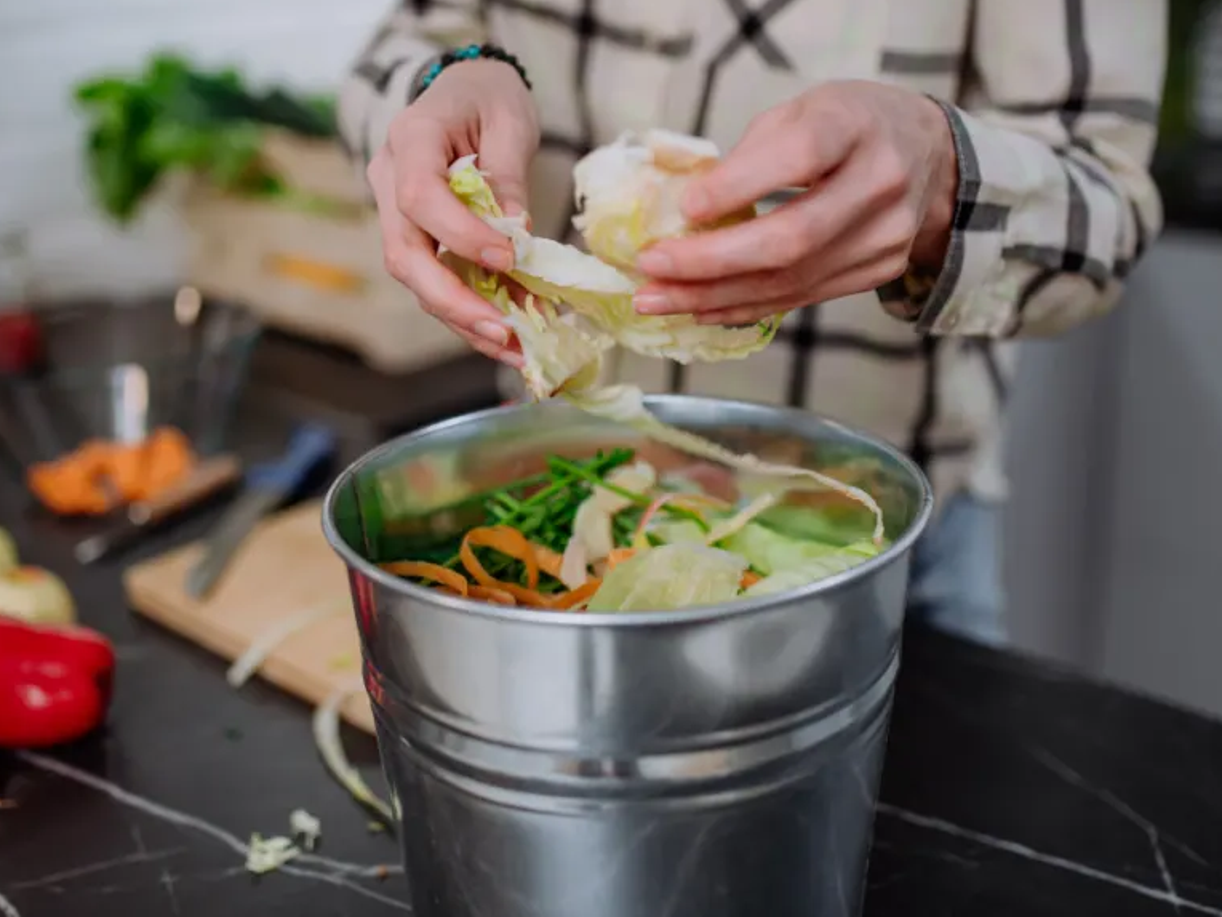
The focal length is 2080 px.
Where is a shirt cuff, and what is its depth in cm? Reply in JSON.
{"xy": [962, 255], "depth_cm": 94.1}
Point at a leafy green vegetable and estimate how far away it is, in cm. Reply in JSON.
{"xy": [191, 133], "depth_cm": 166.3}
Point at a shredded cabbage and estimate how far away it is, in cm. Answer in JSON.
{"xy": [592, 290], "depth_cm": 88.0}
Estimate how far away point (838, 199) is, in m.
0.824
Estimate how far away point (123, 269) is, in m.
1.910
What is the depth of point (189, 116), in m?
1.633
